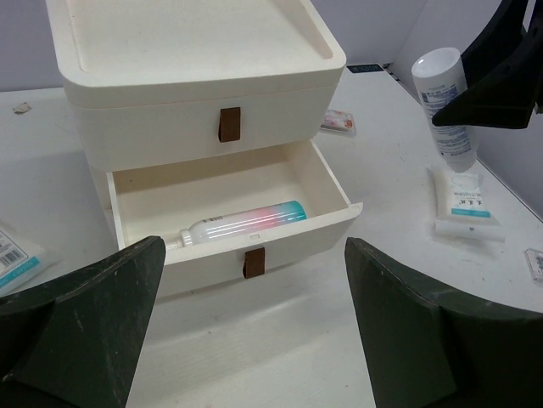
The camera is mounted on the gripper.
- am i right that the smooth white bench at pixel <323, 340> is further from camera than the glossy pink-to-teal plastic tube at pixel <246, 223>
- yes
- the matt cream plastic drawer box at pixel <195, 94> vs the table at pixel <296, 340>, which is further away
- the table
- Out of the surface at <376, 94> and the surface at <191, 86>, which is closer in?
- the surface at <191, 86>
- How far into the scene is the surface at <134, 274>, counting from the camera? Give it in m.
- 0.119 m
